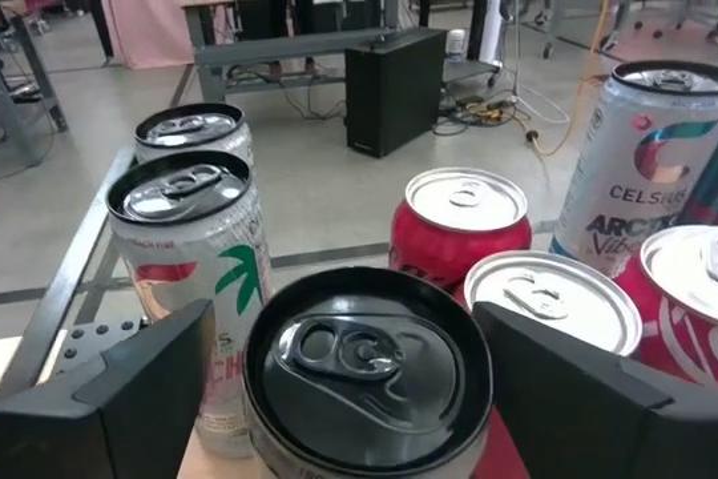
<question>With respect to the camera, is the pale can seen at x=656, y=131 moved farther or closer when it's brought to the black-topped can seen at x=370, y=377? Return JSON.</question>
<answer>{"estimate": "closer"}</answer>
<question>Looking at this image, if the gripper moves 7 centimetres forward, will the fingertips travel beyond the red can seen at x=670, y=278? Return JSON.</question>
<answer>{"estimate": true}</answer>
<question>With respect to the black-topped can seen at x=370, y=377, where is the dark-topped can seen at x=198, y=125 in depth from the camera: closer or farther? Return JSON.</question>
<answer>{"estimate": "farther"}</answer>
